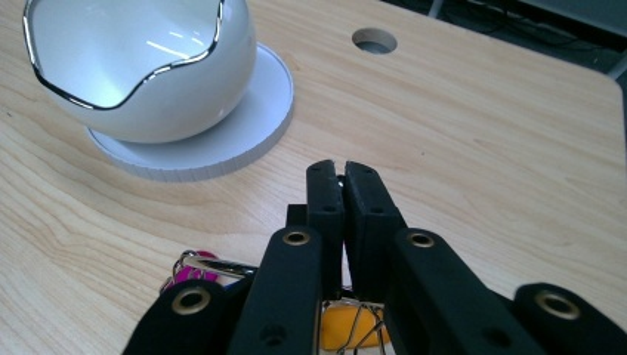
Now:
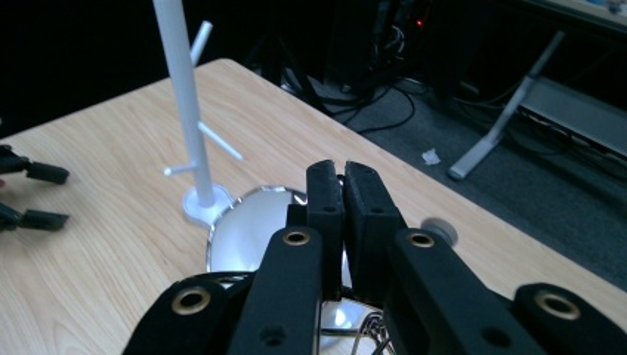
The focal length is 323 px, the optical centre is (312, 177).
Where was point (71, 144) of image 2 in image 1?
out of view
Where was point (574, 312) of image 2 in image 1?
on the gripper
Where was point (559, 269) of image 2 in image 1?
[513, 57]
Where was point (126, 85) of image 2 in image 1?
out of view
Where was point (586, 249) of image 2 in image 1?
hidden
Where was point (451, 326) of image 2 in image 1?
on the gripper
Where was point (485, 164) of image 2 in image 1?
hidden
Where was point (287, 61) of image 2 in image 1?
out of view
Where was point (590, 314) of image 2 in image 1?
on the gripper
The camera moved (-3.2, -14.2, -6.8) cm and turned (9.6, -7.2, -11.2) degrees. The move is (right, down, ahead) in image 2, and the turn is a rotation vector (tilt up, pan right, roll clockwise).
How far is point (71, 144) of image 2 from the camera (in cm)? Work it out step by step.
In image 1: out of view, so can't triangulate
Depth by eye: about 47.0 cm
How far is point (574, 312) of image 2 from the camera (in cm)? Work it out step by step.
In image 1: it moves with the camera, so can't triangulate
Depth by eye: about 5.5 cm
